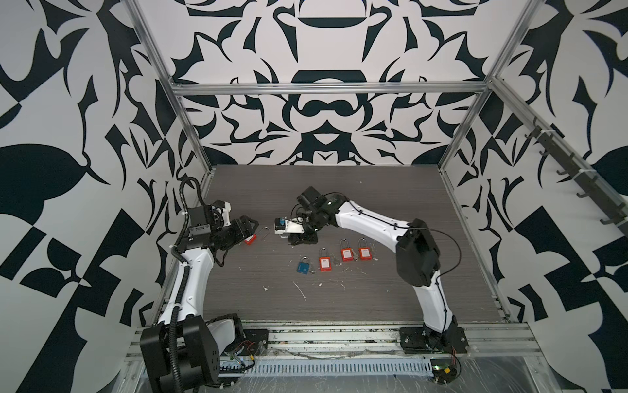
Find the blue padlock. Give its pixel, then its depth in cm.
(303, 267), 89.8 cm
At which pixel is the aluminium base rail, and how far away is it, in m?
(285, 341), 0.766 m
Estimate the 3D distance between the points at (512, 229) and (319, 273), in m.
0.681
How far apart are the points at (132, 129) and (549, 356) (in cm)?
143.4
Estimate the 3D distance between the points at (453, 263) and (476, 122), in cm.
78.4
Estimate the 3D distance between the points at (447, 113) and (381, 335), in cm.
90.7
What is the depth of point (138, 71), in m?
0.815
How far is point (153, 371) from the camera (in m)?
0.393
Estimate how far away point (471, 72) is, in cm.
94.1
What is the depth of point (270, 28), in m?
0.818
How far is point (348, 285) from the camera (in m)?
0.870
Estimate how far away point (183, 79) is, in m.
0.949
